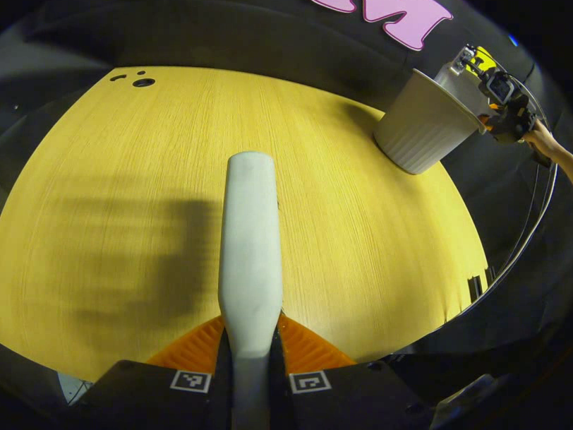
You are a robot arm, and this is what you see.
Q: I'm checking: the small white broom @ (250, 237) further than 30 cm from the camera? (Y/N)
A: N
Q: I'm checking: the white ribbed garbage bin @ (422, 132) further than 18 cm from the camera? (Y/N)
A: Y
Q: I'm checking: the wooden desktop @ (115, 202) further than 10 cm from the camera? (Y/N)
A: Y
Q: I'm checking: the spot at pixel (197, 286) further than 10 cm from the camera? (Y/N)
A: Y
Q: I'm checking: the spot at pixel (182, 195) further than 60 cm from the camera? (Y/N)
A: N
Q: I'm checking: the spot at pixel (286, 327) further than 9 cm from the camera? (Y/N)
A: Y
